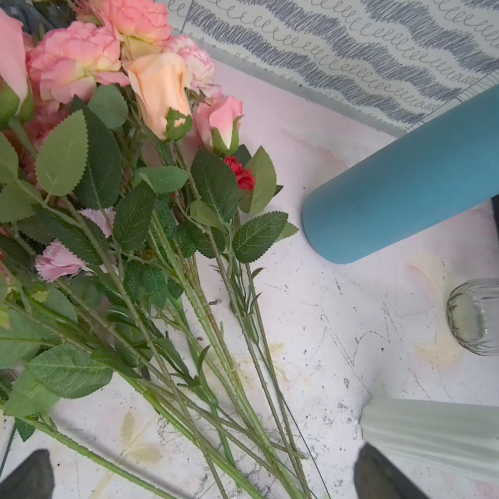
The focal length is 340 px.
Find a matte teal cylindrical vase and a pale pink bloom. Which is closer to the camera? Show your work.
Matte teal cylindrical vase: at (484, 147), depth ≈ 25.4 cm
Pale pink bloom: at (75, 61), depth ≈ 22.0 cm
Compare the depths: 22.0 < 25.4
Closer to the camera: pale pink bloom
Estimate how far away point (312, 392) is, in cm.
38.3
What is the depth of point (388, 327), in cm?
45.1
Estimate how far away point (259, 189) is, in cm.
36.4
